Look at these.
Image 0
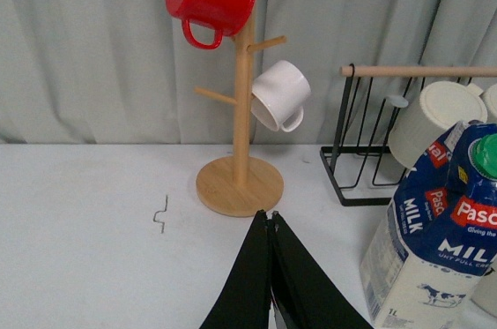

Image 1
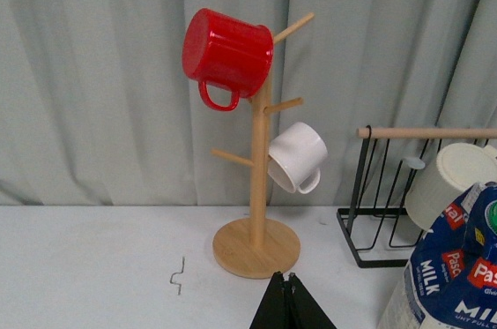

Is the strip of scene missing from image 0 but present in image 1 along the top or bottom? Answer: top
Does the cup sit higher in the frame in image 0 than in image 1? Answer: yes
